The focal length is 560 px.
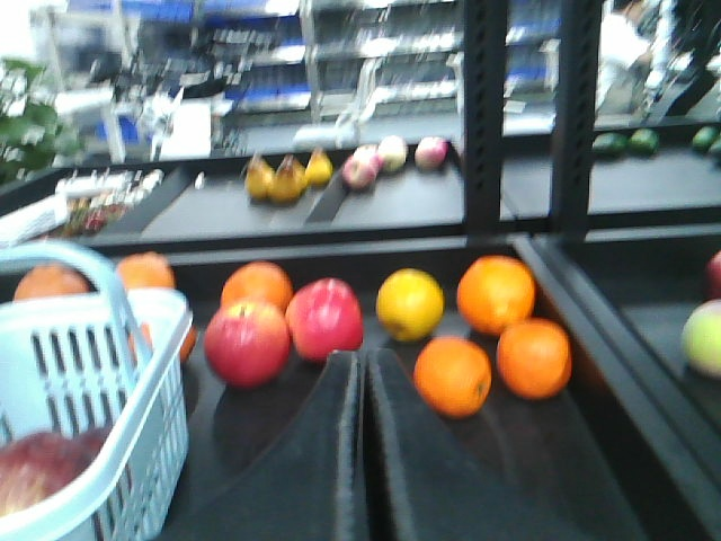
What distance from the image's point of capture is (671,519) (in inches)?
15.18

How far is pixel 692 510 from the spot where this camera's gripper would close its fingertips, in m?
0.339

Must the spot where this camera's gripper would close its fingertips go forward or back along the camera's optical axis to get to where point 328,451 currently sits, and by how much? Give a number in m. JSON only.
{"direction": "back", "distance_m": 0.041}

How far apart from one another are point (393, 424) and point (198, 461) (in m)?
0.469

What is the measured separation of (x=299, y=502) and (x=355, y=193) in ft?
4.329

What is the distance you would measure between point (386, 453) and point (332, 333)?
0.546 meters

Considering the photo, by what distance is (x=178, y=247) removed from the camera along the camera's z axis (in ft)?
3.391

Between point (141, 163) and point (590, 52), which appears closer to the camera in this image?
point (590, 52)

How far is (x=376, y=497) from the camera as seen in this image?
94mm

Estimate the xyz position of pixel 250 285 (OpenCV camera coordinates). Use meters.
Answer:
(-0.145, 0.038, 0.695)

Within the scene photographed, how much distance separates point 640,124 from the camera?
5.271 feet

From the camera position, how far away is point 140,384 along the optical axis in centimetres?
36.7

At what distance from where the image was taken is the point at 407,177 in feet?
4.884

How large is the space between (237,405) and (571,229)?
537 millimetres

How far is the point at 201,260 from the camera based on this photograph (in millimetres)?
853

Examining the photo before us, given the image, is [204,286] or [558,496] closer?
[558,496]

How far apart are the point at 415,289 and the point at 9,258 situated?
42.2 cm

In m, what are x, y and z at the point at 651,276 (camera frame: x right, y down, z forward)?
(0.421, 0.033, 0.850)

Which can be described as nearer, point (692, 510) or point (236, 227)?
point (692, 510)

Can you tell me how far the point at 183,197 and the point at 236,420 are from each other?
108.3 cm

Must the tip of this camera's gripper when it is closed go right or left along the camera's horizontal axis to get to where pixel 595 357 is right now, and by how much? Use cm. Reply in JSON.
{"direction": "right", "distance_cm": 20.4}

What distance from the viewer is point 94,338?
1.679 feet

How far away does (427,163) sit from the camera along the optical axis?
156.2cm

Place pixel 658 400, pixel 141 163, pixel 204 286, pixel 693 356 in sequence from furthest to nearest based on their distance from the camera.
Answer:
pixel 141 163 > pixel 204 286 > pixel 693 356 > pixel 658 400

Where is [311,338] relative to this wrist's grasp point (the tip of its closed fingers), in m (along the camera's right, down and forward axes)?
(-0.062, 0.063, 0.501)

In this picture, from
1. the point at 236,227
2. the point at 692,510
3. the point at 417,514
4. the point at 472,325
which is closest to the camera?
the point at 417,514

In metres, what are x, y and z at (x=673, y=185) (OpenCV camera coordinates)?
(0.676, -0.155, 1.272)
